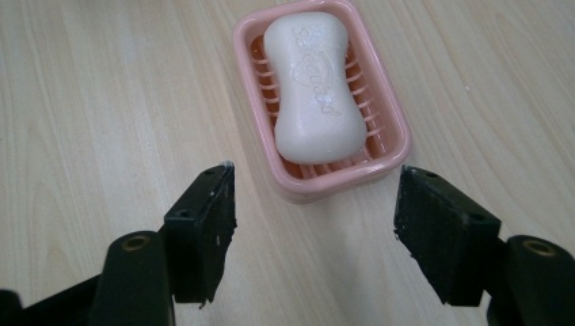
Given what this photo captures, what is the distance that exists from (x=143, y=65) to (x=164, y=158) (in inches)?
2.89

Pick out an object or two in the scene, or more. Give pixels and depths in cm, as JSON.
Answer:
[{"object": "white soap bar", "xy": [312, 84], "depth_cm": 15.7}, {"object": "pink soap dish", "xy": [392, 129], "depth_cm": 17.4}]

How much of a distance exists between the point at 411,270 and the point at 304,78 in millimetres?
134

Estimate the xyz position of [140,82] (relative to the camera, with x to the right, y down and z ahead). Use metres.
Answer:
(-0.106, -0.058, 0.212)

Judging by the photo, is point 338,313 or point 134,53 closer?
point 338,313

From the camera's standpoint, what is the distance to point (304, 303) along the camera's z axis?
6.99 inches

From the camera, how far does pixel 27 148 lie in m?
0.20

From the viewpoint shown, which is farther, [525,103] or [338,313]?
[525,103]

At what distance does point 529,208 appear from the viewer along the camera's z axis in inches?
7.56

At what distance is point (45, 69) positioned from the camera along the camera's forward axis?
21.3cm

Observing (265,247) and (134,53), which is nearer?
(265,247)

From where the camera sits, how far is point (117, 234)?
0.19 m

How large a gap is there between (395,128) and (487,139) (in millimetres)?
82

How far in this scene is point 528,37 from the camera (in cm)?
22.2

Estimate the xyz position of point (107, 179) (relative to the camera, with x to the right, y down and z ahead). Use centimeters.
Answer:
(-11.9, 1.1, 19.5)

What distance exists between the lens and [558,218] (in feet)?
0.62

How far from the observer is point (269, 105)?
178 mm
